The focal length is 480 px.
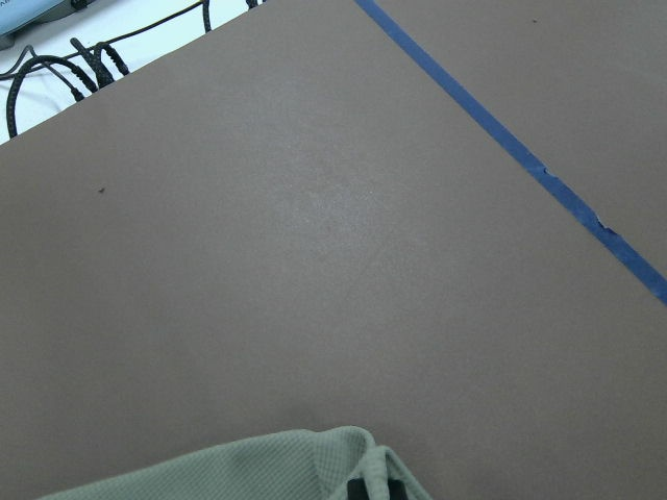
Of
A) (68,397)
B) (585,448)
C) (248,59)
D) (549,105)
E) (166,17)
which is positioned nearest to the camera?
(585,448)

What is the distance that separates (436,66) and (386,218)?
0.11 meters

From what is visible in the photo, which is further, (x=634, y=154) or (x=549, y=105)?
(x=549, y=105)

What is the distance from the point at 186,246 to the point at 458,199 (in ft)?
0.50

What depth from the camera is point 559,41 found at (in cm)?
30.2

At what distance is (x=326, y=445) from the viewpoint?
8.16 inches

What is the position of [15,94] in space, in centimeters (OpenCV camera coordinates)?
(-23.2, -11.2, 34.8)

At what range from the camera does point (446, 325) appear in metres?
0.23

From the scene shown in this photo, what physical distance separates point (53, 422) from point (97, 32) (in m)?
0.43

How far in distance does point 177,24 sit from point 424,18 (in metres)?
0.29

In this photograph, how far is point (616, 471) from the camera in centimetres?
20.0

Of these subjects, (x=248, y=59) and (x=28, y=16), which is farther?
(x=28, y=16)

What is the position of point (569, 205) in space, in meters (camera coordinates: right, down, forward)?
(0.124, -0.023, 0.254)

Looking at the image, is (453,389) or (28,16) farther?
(28,16)

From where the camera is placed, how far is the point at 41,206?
0.29 metres

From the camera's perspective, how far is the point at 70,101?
0.47 meters

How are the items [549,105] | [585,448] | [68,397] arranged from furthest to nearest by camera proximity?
[549,105] → [68,397] → [585,448]

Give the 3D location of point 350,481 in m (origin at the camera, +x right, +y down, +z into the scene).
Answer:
(0.006, 0.082, 0.168)

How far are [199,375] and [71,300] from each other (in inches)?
3.48

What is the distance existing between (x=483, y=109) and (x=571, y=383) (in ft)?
0.53

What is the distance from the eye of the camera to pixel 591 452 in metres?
0.20

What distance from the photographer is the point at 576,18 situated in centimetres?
30.9

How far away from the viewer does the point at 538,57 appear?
29.8 centimetres
